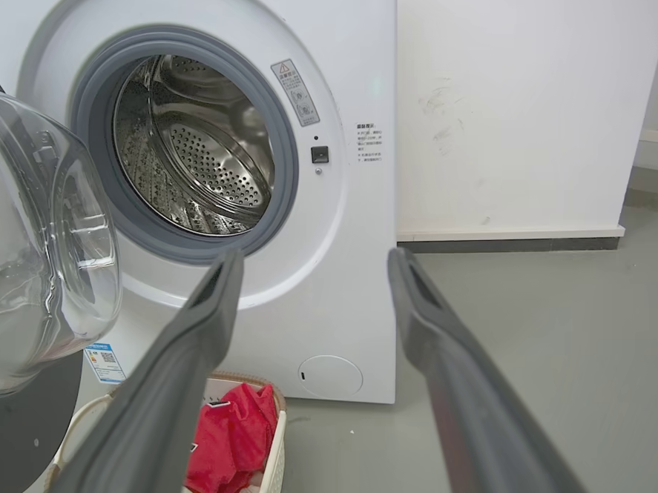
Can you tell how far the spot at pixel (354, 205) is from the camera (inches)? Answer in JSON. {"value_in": 18.9}
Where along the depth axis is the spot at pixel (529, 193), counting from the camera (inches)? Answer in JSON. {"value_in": 41.1}
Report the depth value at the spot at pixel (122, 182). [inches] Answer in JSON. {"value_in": 23.1}
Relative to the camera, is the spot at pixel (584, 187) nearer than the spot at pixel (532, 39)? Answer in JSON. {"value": false}
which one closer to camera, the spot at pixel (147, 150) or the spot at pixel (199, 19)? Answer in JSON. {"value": "spot at pixel (199, 19)"}
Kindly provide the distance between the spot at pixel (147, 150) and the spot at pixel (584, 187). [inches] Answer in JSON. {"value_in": 44.5}
